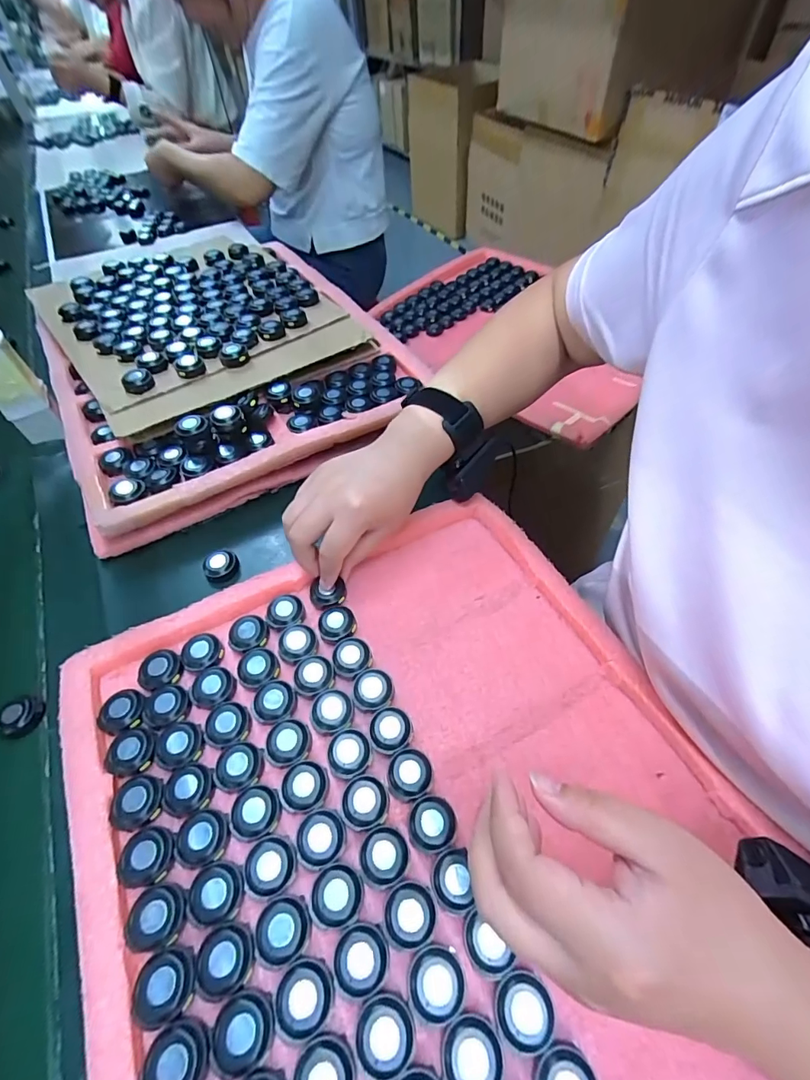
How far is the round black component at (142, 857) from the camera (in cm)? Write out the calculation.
Edge pixels: (145, 828), (145, 887)
Physical size ≈ 3.5 cm
Size in the image = 887 - 828 = 59 px
Focal length ≈ 450 px
Distance from the camera = focal length × physical size / size in the image = 450 × 3.5 / 59 = 26.7 cm
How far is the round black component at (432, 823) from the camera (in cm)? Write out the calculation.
Edge pixels: (432, 795), (432, 852)
Physical size ≈ 3.5 cm
Size in the image = 852 - 795 = 57 px
Distance from the camera = focal length × physical size / size in the image = 450 × 3.5 / 57 = 27.6 cm
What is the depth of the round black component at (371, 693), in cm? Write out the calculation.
Edge pixels: (372, 669), (372, 712)
Physical size ≈ 3.2 cm
Size in the image = 712 - 669 = 43 px
Distance from the camera = focal length × physical size / size in the image = 450 × 3.2 / 43 = 33.5 cm
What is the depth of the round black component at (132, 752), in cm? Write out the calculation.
Edge pixels: (129, 729), (129, 776)
Physical size ≈ 3.2 cm
Size in the image = 776 - 729 = 47 px
Distance from the camera = focal length × physical size / size in the image = 450 × 3.2 / 47 = 30.6 cm
